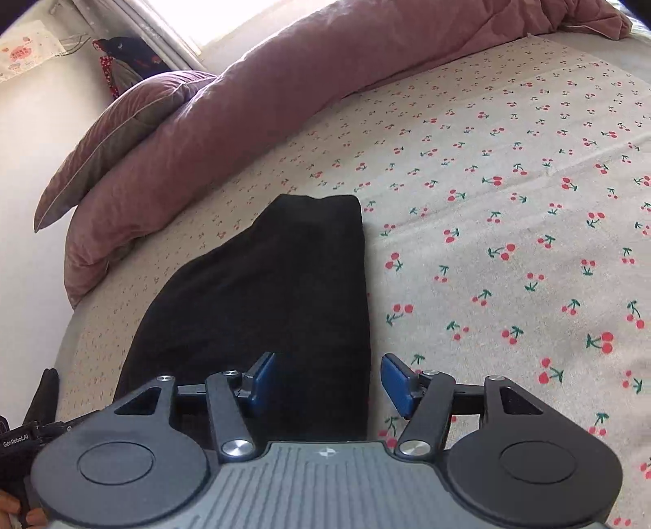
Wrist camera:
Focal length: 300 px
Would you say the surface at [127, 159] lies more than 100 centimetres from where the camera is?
No.
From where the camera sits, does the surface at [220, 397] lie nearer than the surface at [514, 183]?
Yes.
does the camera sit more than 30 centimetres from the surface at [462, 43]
Yes.
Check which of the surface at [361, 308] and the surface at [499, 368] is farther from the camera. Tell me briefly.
The surface at [361, 308], I'd say.
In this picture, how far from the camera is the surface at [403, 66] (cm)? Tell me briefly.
Roughly 41.4 centimetres from the viewpoint.
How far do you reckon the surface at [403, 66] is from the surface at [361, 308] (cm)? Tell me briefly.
That's roughly 46.8 centimetres.
